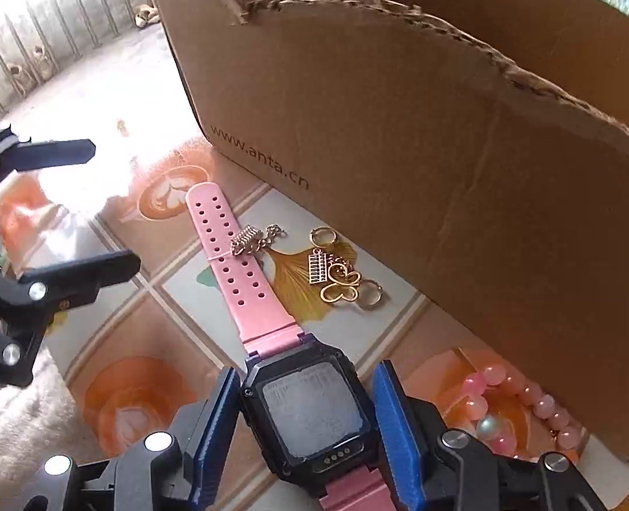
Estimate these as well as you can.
How far is the cardboard box located at (482,149) from where the picture was taken?
0.077 metres

What's the distance to point (340,65) from the camera position?
0.092 metres

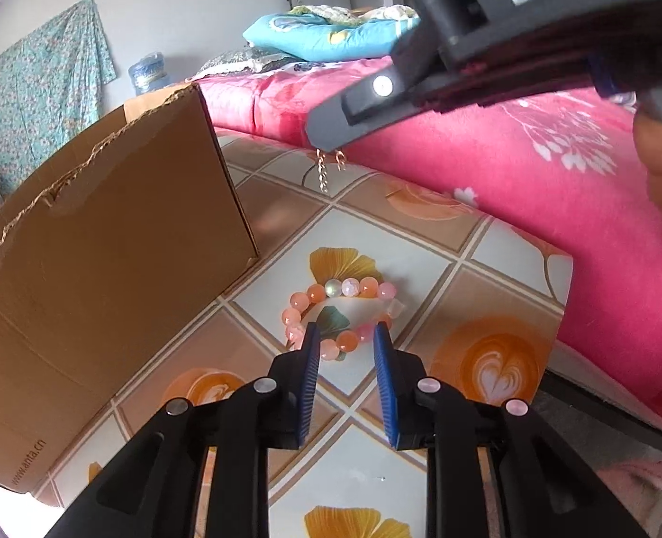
How far is point (426,327) from where the picture was taken?
0.132 metres

What's the distance to point (433,133) from the camera position?
0.231 metres

